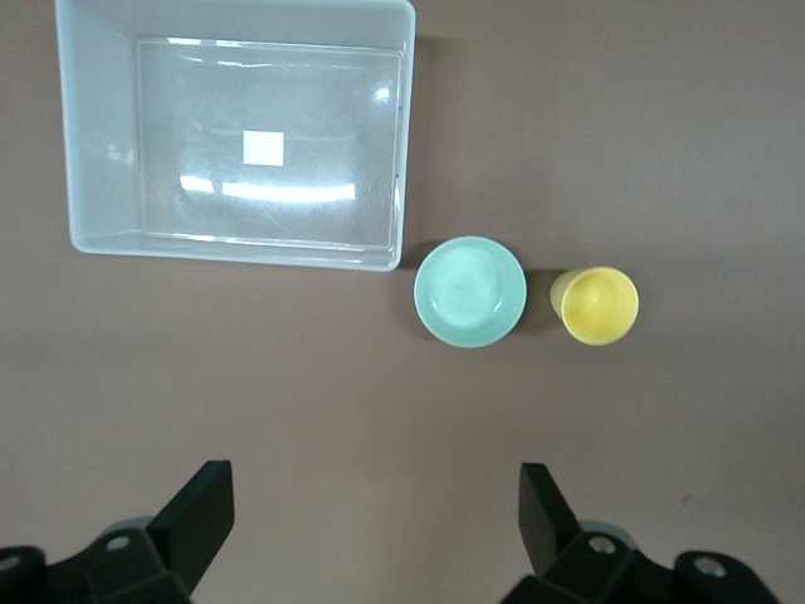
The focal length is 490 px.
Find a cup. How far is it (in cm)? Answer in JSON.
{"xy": [596, 302], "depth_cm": 54.5}
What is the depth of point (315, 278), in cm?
56.9
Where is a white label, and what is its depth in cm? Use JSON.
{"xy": [264, 147], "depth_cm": 54.4}
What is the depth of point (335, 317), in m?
0.577
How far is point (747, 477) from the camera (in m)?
0.603
